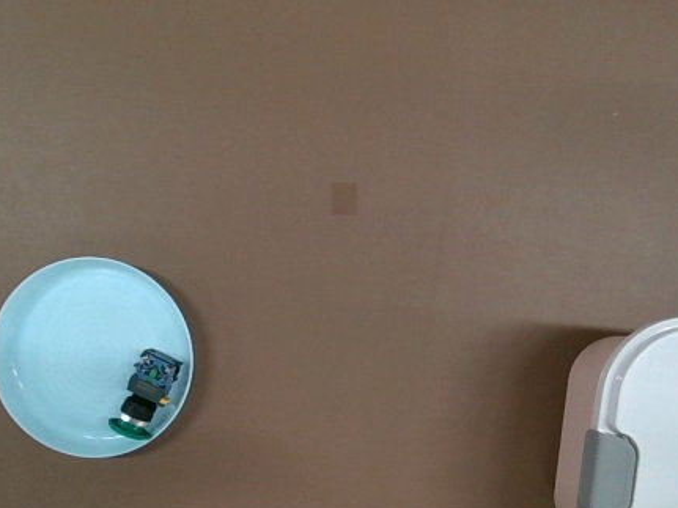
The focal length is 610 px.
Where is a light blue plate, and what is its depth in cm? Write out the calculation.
Position in the image: (73, 331)
Endpoints: (92, 258), (92, 456)
Size in pixels = 456 - 258 = 198 px
Physical size ≈ 18.4 cm
Depth = focal length × physical size / size in pixels = 610 × 18.4 / 198 = 56.7 cm
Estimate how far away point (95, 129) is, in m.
0.558
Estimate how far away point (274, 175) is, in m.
0.564
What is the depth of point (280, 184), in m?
0.565
